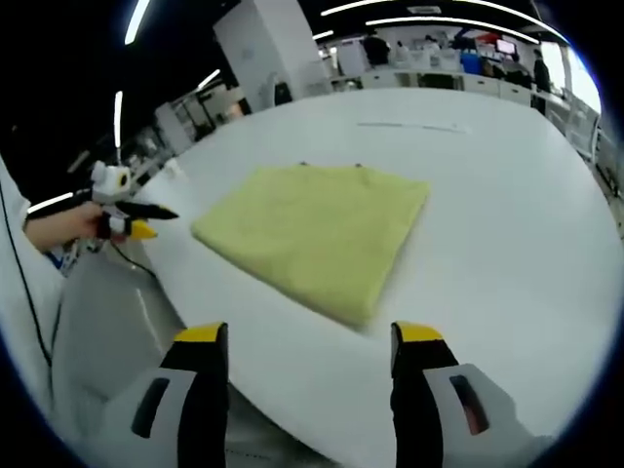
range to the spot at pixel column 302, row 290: 19 centimetres
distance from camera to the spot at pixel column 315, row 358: 15 centimetres
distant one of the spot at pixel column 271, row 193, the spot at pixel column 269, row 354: The spot at pixel column 271, row 193
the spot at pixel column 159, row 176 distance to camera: 120 centimetres
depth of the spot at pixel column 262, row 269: 23 centimetres
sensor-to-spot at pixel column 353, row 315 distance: 16 centimetres
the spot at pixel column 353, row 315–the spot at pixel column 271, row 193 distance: 26 centimetres
